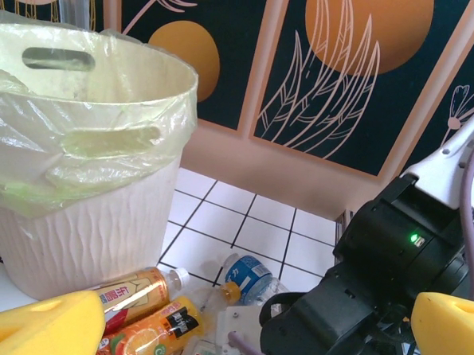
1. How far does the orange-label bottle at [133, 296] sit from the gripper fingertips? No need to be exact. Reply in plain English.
342 millimeters from the fingertips.
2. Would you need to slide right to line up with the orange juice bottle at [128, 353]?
no
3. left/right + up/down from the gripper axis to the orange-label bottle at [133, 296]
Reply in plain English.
Move 151 millimeters left and 214 millimeters down.
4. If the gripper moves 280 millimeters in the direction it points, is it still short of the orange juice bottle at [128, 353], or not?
no
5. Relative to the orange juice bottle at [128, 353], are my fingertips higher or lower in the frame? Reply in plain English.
In the frame, the fingertips appear higher than the orange juice bottle at [128, 353].
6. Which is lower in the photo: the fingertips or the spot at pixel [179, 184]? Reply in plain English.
In the photo, the fingertips appear lower than the spot at pixel [179, 184].
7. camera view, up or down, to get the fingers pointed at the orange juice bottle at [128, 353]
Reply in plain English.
Go down.
